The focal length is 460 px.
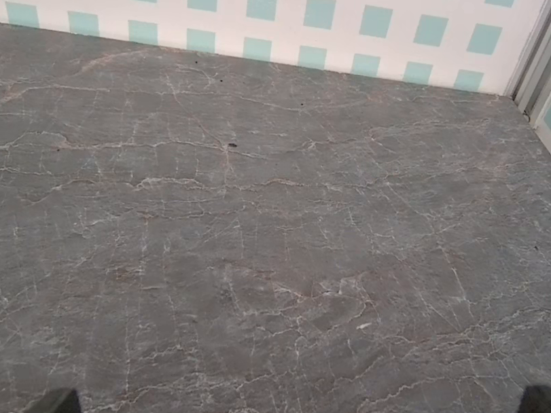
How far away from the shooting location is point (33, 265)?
24.9 centimetres

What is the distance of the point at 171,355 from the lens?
0.735ft

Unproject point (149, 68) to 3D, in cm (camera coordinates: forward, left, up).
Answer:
(40.4, 11.0, 11.7)

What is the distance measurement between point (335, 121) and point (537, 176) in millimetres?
172

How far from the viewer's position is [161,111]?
363 mm

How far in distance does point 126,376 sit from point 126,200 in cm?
11.0

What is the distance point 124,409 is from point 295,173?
0.178 m

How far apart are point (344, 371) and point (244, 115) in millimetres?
214

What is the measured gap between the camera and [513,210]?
0.329 metres

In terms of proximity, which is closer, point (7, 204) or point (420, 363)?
point (420, 363)

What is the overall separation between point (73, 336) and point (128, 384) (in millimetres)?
36

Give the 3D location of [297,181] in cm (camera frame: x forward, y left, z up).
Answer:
(32.3, -1.7, 1.9)

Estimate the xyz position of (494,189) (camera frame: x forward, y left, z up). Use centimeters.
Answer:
(34.4, -17.1, 1.4)

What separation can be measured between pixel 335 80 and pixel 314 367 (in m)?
0.282

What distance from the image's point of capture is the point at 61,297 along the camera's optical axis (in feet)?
0.782

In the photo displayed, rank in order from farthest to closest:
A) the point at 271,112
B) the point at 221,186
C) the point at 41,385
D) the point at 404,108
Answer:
the point at 404,108 → the point at 271,112 → the point at 221,186 → the point at 41,385

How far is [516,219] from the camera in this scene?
0.321 meters

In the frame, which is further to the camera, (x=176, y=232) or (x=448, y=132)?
(x=448, y=132)

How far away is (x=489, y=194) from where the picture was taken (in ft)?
1.108

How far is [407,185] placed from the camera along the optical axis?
1.098ft

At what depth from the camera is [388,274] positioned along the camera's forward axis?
273 millimetres

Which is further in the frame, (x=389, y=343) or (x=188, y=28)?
(x=188, y=28)

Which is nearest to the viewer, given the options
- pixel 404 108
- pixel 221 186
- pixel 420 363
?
pixel 420 363
